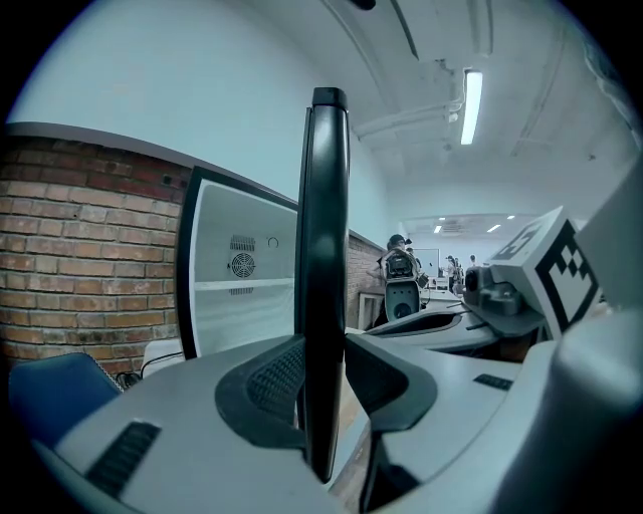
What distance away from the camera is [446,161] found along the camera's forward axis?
1.989 m

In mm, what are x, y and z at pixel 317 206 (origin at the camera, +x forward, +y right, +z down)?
(102, -4, -37)

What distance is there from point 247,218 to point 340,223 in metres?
0.389

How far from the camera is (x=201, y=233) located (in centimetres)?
36.2

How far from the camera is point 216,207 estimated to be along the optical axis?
0.993 ft

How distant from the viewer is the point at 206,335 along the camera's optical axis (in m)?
0.370

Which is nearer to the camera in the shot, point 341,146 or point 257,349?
point 257,349

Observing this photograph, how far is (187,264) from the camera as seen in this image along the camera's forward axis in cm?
20.0

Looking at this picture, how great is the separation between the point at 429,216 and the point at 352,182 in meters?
1.947

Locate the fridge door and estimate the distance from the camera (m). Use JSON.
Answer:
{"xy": [328, 231], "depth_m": 0.102}

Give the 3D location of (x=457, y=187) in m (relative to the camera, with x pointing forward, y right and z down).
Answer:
(2.097, 2.454, -1.326)

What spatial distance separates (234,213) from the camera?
0.356 meters

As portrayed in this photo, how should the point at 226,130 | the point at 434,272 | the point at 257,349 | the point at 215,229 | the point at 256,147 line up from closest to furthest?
the point at 257,349
the point at 215,229
the point at 226,130
the point at 256,147
the point at 434,272

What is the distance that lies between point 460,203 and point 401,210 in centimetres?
114.0

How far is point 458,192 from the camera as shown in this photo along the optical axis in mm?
2098

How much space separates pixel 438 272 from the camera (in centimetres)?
355.8

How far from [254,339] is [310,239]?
1.865ft

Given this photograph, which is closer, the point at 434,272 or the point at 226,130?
the point at 226,130
